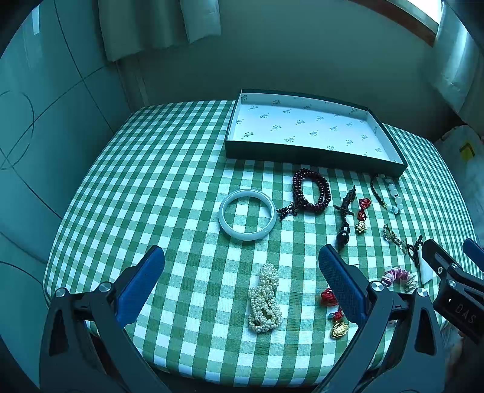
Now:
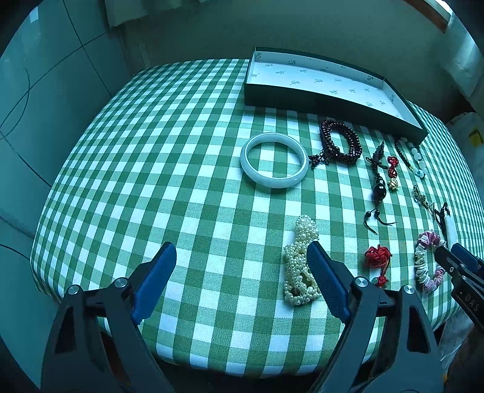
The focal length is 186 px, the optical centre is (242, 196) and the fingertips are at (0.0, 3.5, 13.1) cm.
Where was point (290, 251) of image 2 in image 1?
[252, 293]
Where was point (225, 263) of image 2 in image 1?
[205, 299]
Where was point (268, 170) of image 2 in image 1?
[242, 224]
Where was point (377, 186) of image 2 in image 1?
[340, 233]
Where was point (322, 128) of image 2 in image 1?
[294, 179]
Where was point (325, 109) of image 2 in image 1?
[300, 158]
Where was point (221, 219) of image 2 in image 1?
[202, 265]
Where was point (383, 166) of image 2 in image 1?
[350, 213]
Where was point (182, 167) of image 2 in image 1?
[172, 220]
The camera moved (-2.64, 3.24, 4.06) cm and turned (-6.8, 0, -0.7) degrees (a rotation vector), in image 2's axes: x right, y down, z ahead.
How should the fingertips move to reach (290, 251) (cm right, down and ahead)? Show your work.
Same point in image 1: (252, 293)
Lens distortion: large, but it mostly cancels out here
With the camera's turn undone = (252, 293) rotated by (6.8, 0, 0.7) degrees = (250, 267)
Shift in x = 250 - 290 = -40 px
Pixels from centre = 250 - 242 = 8 px
Depth = (focal length * move right - pixels from centre * move ahead) / shift = (186 * (-2.64) - 8 * 4.06) / (-40) = (-491.04 - 32.48) / (-40) = -523.52 / (-40) = 13.1 cm
Right of the camera: about 3.6 cm
Down from the camera: about 4.1 cm
Offset = (right, down, depth) - fingertips = (3.6, 4.1, 13.1) - (0.0, 3.5, 13.1) = (3.6, 0.6, 0.0) cm
Would closing now pinch that exact spot? maybe
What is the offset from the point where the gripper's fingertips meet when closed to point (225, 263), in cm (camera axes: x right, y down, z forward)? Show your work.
Same point in image 1: (205, 299)
Lens distortion: too large to triangulate
Depth by eye: about 13.8 cm
Right of the camera: about -1.3 cm
Down from the camera: about 5.2 cm
Offset = (right, down, depth) - fingertips = (-1.3, 5.2, 13.8) - (0.0, 3.5, 13.1) = (-1.3, 1.7, 0.7) cm
Would closing now pinch that exact spot? no
